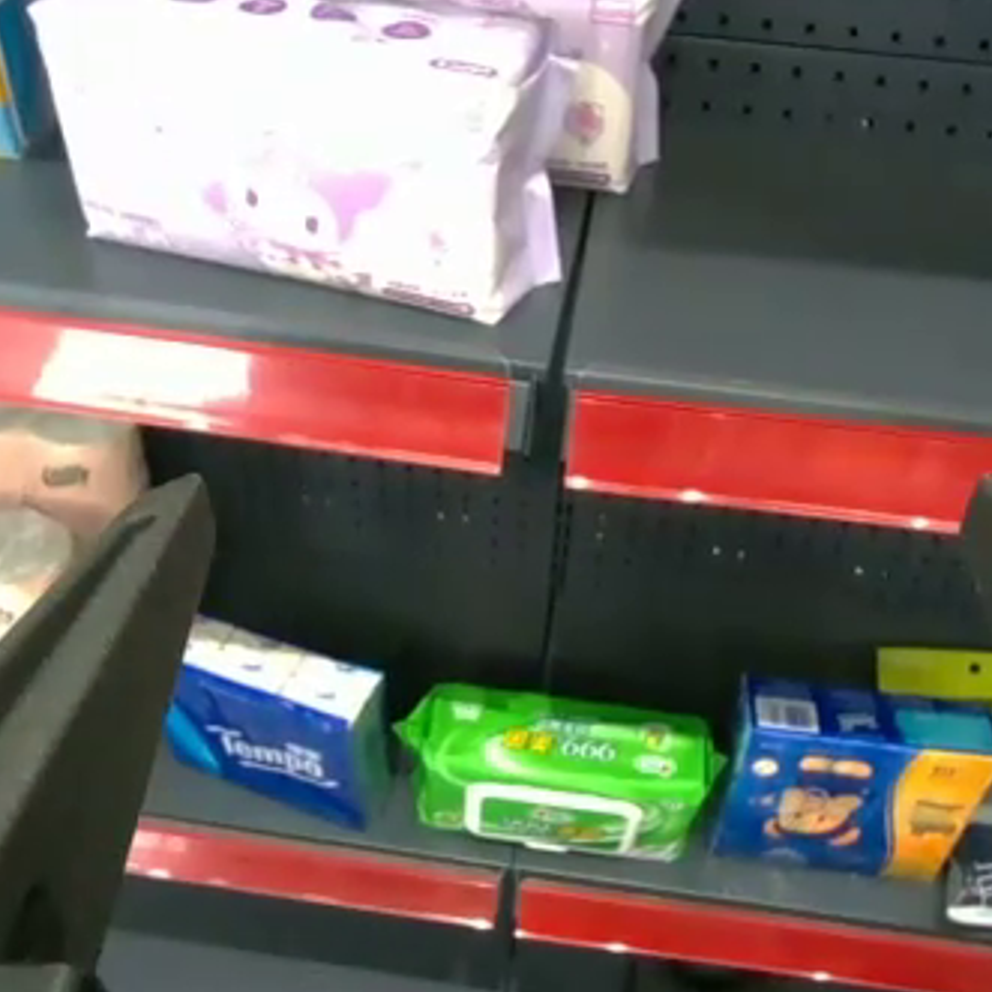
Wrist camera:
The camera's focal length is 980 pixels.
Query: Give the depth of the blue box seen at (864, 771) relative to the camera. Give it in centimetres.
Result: Roughly 60.6 centimetres from the viewpoint.
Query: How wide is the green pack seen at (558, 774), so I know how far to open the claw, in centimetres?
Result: Approximately 9.6 centimetres.
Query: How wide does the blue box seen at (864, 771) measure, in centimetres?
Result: 15.7 centimetres or so.
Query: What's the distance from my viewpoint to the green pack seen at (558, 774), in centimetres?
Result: 60.7 centimetres, roughly.
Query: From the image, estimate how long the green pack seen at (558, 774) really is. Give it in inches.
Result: That's around 7.1 inches.
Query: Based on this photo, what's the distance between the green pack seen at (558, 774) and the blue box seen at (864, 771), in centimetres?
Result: Best guess: 18.9 centimetres.
